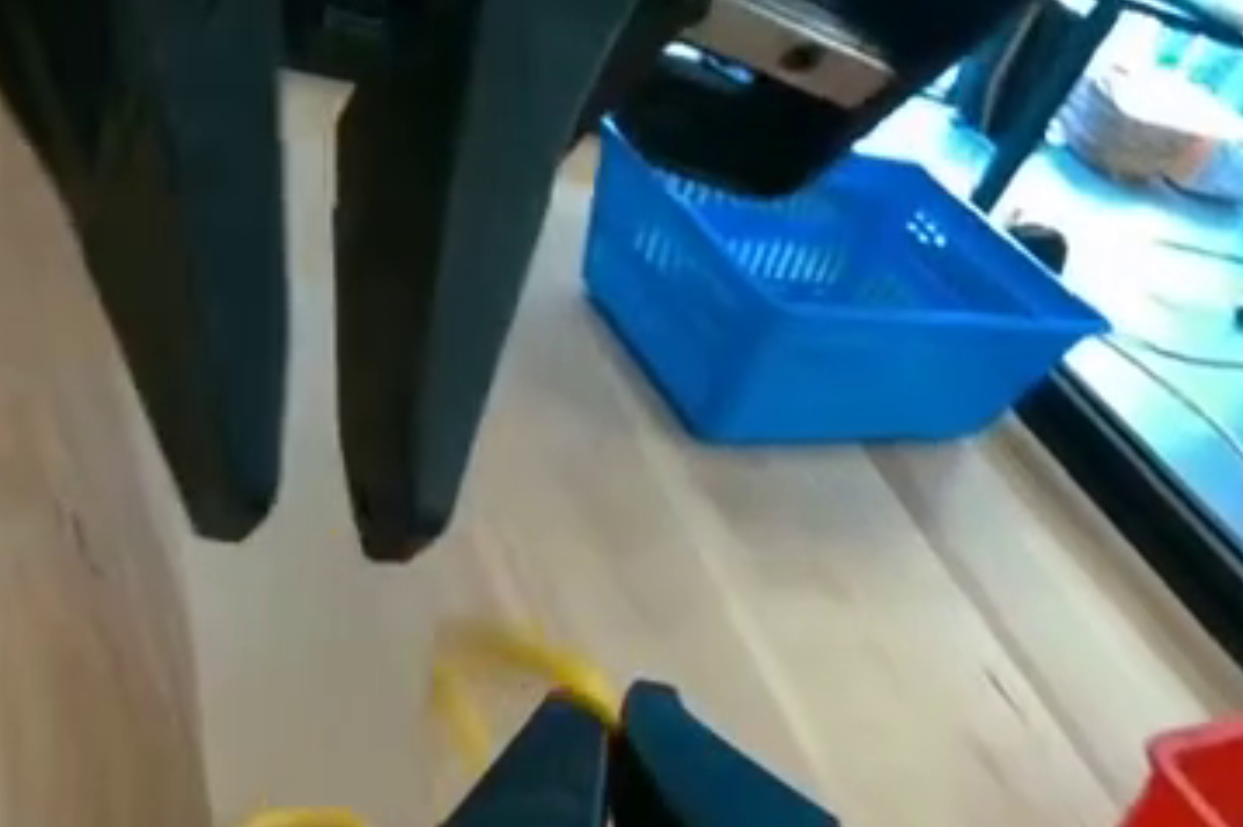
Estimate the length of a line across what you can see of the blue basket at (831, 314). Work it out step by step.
True size ≈ 16.1 cm
Opposite edges: (586, 275), (1089, 335)
Size in the image = √((1089 − 586)² + (335 − 275)²) = 507 px
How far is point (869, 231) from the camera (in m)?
0.439
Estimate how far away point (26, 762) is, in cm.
19.5
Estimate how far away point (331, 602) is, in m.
0.246
